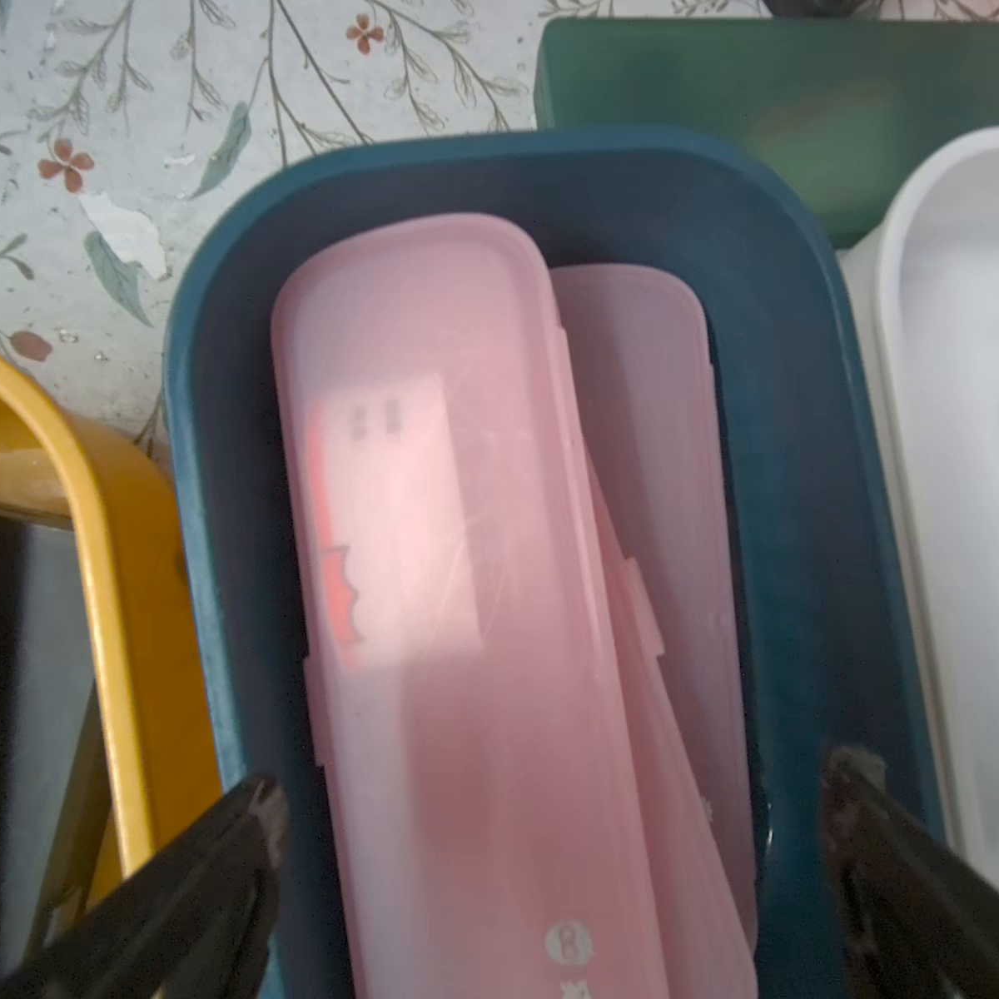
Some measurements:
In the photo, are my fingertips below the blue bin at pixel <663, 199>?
Yes.
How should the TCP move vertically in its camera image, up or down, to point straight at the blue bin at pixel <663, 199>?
Up.
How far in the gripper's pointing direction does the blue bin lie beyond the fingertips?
~11.1 cm.
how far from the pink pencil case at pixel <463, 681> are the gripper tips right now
~4.6 cm.
